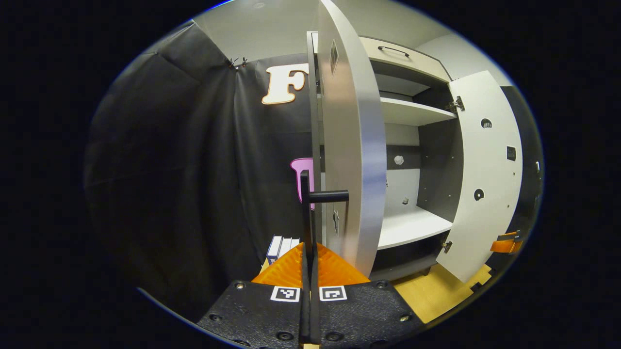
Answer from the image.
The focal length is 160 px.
In the depth comparison of the spot at pixel x=414, y=269 and the spot at pixel x=424, y=144, the closer one is the spot at pixel x=414, y=269.
In this photo, of the spot at pixel x=379, y=73 and the spot at pixel x=228, y=273, the more distant one is the spot at pixel x=228, y=273.
The depth at the spot at pixel x=236, y=223 is 14.0 inches.
The camera's distance to the spot at pixel x=248, y=158 comes out to 14.6 inches.
In this image, the depth of the spot at pixel x=264, y=148 is roughly 14.5 inches.
A straight line from the spot at pixel x=379, y=73 to the spot at pixel x=414, y=269 would be 15.1 inches long.
In the real scene, the spot at pixel x=248, y=158 and the spot at pixel x=236, y=223 are separated by 7.7 inches, point to point.
